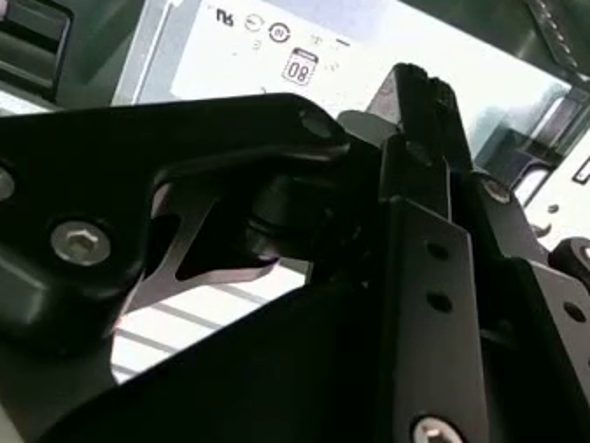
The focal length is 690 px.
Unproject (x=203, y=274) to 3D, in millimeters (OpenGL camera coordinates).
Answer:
(-13, -8, -107)

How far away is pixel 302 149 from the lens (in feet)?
0.361

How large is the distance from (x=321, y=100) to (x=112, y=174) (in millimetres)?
143

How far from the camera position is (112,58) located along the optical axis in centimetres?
28.9

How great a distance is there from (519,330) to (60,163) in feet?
0.206

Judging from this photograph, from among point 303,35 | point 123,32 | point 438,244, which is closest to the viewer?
point 438,244

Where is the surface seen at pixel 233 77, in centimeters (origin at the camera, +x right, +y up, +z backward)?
(-2.0, 4.6, -22.2)

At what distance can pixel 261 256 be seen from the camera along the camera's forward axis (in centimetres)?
11.2

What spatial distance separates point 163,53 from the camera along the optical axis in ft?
0.721

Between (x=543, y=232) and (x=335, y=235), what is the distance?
0.137 m

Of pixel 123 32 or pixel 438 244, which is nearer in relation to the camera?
pixel 438 244

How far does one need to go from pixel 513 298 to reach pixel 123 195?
2.14 inches

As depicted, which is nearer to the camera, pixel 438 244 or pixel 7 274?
pixel 7 274

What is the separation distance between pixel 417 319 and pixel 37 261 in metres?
0.041

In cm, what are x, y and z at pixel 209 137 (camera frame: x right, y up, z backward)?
(-1.2, 1.2, -10.1)

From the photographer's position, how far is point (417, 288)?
84mm

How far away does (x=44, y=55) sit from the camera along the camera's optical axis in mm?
228

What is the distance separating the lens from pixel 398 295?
0.266ft

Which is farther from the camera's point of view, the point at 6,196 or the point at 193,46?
the point at 193,46

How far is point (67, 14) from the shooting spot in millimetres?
218

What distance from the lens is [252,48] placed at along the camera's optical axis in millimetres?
215

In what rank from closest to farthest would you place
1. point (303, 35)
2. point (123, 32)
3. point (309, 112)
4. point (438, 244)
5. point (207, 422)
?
point (207, 422) → point (438, 244) → point (309, 112) → point (303, 35) → point (123, 32)

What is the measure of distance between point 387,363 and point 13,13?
198 millimetres
